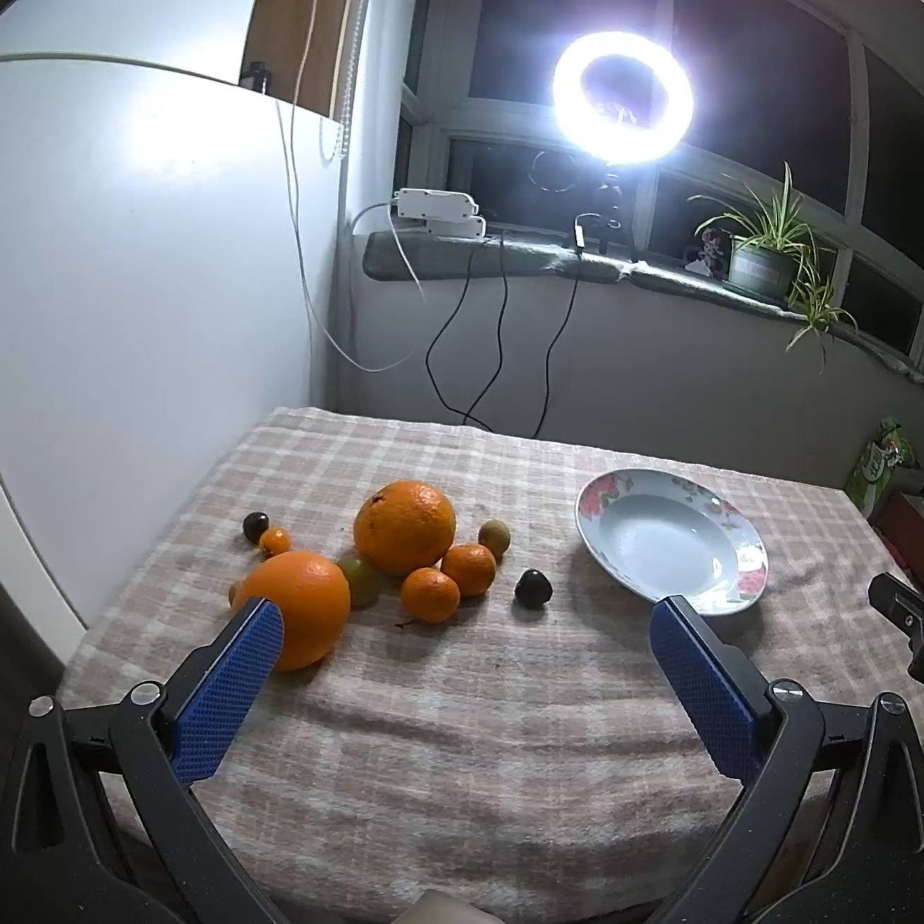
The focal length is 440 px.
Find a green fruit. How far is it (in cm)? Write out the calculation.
Location: (363, 582)
Edge pixels: (352, 553), (369, 605)
Apparent span = sqrt((369 - 352)^2 + (605 - 553)^2) = 55 px
Real span ≈ 3.7 cm
Depth = focal length * real span / apparent span = 440 * 3.7 / 55 = 29.6 cm
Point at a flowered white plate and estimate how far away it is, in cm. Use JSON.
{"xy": [659, 531], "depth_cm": 36.6}
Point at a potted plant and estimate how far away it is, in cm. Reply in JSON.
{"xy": [766, 261], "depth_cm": 60.3}
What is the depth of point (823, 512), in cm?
42.7
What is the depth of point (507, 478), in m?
0.423
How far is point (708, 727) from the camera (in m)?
0.070
